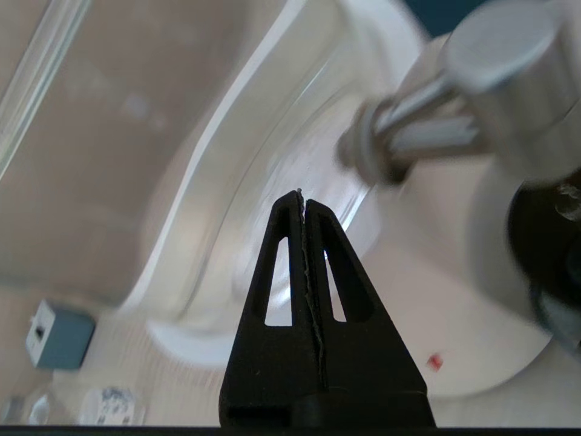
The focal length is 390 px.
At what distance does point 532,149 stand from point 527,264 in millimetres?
78

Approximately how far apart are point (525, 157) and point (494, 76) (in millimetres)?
33

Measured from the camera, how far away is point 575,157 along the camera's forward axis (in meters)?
0.113

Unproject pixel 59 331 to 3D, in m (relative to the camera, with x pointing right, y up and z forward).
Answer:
(-0.463, -0.227, 0.748)

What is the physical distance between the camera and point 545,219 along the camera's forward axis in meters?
0.178

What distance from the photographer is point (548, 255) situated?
0.175 meters

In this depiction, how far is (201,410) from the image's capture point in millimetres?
510

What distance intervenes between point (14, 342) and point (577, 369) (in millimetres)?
1136

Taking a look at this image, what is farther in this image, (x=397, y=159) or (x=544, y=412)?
(x=544, y=412)

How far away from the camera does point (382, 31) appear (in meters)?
0.169

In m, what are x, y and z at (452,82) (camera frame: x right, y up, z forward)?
(0.040, 0.033, 0.100)

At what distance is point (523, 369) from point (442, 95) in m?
0.262

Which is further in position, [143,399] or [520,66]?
[143,399]

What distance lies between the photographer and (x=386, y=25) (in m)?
0.169

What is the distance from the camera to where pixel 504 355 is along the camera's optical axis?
0.263m

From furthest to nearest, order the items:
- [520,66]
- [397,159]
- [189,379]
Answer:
[189,379], [397,159], [520,66]

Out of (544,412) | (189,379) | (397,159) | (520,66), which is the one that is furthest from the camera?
(189,379)

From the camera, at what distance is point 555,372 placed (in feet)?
0.908

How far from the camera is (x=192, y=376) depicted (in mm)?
547

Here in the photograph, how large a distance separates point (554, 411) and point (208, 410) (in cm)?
38.5

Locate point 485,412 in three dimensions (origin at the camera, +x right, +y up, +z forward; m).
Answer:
(0.142, -0.143, 0.296)

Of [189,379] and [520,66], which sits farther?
[189,379]
